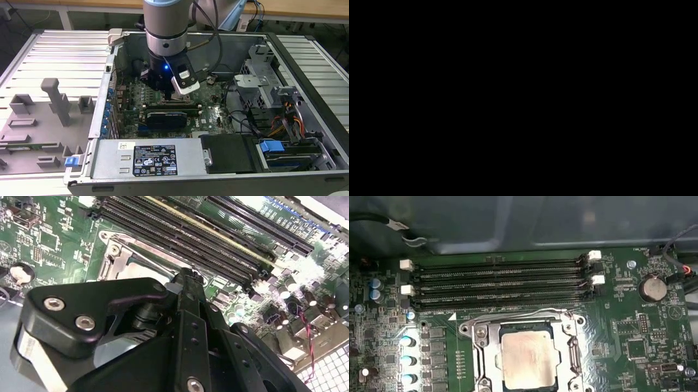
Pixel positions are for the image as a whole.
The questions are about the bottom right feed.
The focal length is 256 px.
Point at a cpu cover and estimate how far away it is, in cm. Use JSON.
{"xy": [482, 356], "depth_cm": 19.6}
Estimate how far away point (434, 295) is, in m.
0.202
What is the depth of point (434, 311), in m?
0.204
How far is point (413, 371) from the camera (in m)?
0.196
